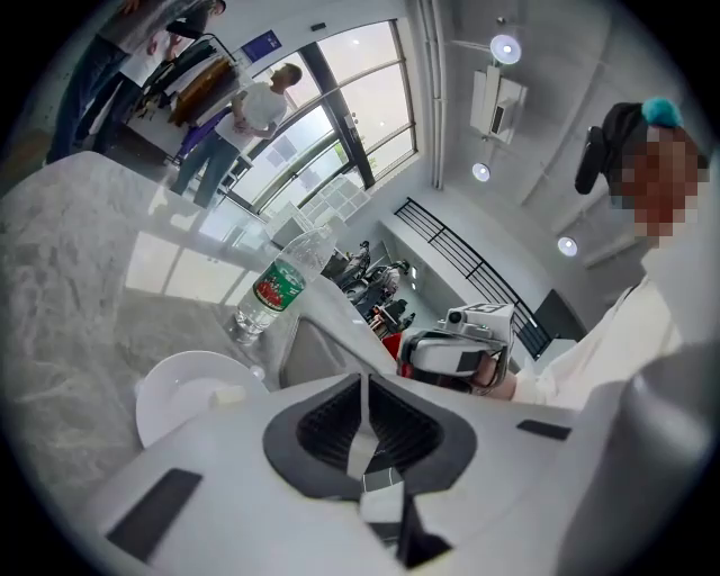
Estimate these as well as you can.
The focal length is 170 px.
**Can you tell me which is farther away, pixel (397, 189) or pixel (259, 261)?**
That's pixel (397, 189).

**Can you tell me which is farther away, pixel (474, 266) or pixel (333, 179)?**
That's pixel (474, 266).

**Can you tell me which is farther away, pixel (401, 151) or pixel (397, 248)?**
That's pixel (397, 248).

**Where along the depth axis is pixel (497, 206), counting from the camera?**
3.83 metres from the camera.

**In three-dimensional space, how far apart are pixel (397, 248) and pixel (401, 151)?**
Approximately 2.95 metres.

